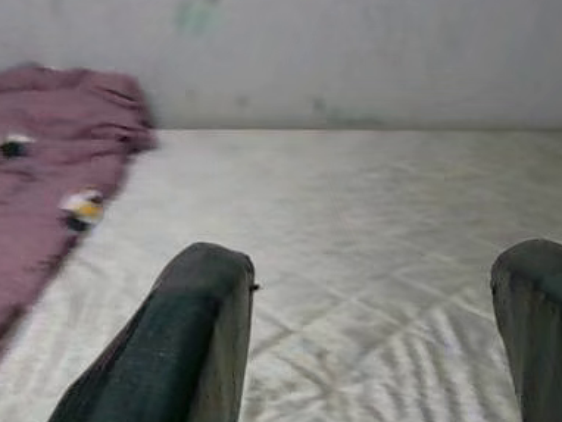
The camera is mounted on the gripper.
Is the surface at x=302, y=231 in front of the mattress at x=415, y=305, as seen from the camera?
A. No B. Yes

A.

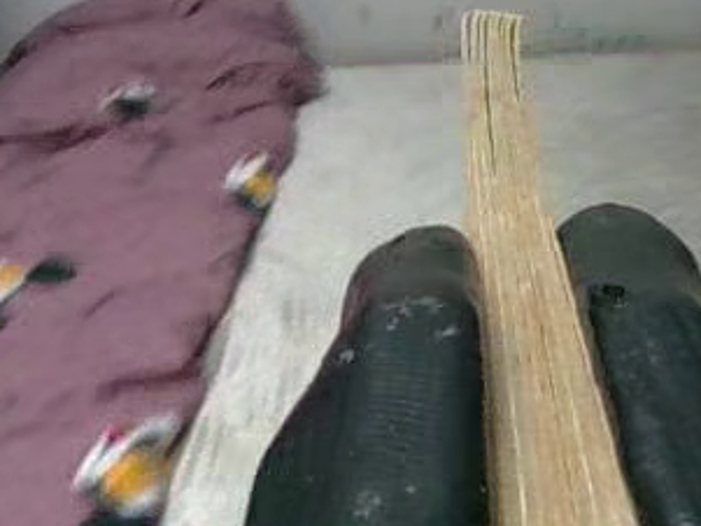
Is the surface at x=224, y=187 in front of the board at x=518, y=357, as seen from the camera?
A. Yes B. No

B.

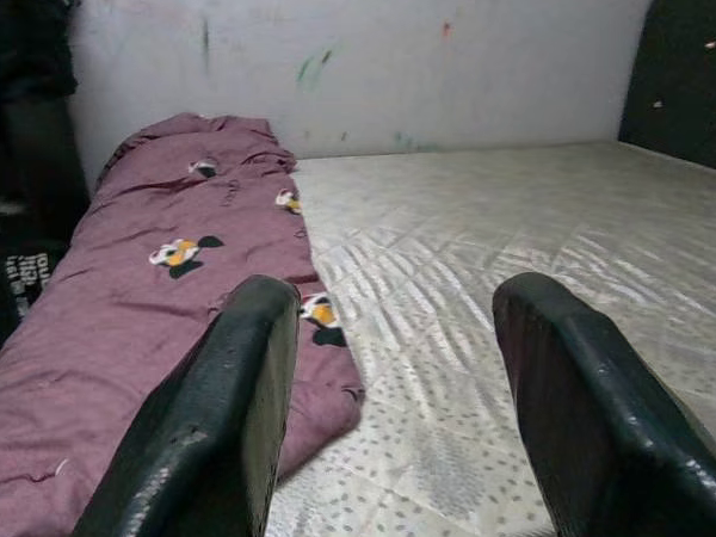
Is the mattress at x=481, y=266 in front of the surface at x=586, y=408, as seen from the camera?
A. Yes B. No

B.

